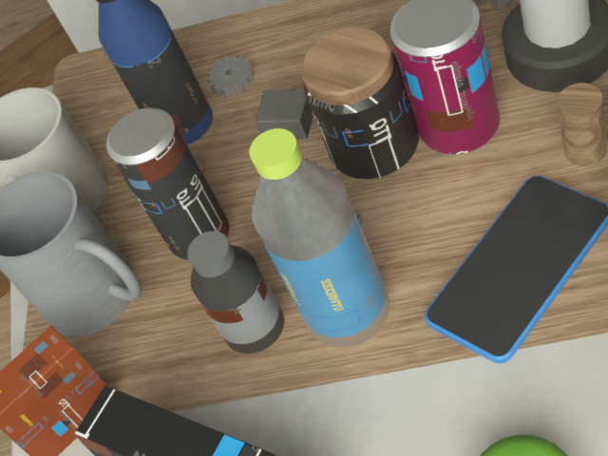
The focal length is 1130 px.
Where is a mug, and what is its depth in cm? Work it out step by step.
Pixel: (67, 261)
Edges: (6, 185), (106, 326)
Size in the image = sqrt((106 - 6)^2 + (326 - 185)^2) = 173 px
Actual size: about 13.5 cm
Depth = focal length * actual size / size in the image = 1130 * 13.5 / 173 = 88.2 cm
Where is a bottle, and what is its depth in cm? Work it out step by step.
Pixel: (234, 294)
Edges: (203, 308), (262, 275)
Size in the image = sqrt((262 - 203)^2 + (308 - 275)^2) = 68 px
Actual size: about 4.8 cm
Depth = focal length * actual size / size in the image = 1130 * 4.8 / 68 = 79.8 cm
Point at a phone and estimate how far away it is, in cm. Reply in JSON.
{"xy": [518, 268], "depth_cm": 81.5}
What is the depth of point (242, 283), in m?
0.786
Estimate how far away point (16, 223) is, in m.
0.880
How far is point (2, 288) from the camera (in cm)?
216.4
